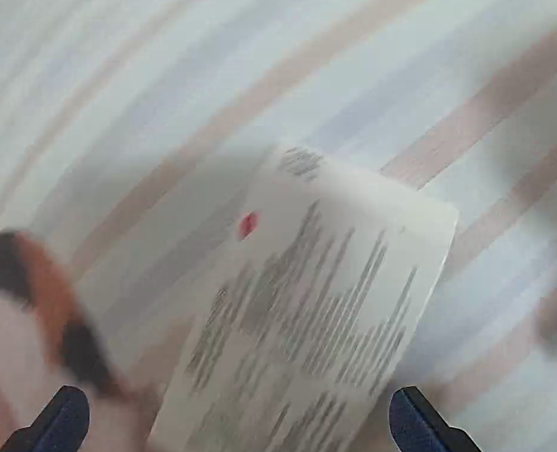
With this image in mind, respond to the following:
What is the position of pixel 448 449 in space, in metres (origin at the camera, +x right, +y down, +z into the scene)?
(0.043, 0.051, 0.069)

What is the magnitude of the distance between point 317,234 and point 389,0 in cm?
12.4

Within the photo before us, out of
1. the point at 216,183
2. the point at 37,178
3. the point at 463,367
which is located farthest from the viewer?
the point at 37,178

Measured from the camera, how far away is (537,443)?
109mm

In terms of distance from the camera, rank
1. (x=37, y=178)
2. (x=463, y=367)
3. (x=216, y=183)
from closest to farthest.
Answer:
(x=463, y=367)
(x=216, y=183)
(x=37, y=178)

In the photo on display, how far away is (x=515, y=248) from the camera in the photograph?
0.411ft

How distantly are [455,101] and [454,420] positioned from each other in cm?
13.1

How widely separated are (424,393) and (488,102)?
4.90 inches

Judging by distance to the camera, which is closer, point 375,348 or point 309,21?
point 375,348

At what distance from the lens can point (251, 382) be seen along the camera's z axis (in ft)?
0.461

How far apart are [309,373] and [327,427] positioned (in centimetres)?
2.5

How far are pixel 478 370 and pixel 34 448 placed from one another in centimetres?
15.2

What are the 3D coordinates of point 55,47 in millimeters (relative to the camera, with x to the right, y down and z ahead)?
(-147, -132, 198)

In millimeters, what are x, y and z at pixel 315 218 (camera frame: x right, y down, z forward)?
(15, -3, 144)

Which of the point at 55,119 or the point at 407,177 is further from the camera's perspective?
the point at 55,119

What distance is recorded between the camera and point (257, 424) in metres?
0.137

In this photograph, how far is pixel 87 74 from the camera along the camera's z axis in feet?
0.604

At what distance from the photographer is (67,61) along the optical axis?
0.192 m

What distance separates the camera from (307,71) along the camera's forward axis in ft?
0.505

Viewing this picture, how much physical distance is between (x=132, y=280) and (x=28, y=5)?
276 millimetres

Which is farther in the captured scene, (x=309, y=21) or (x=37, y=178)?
(x=37, y=178)

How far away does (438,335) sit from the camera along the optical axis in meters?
0.127

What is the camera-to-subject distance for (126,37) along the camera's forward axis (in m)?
0.181
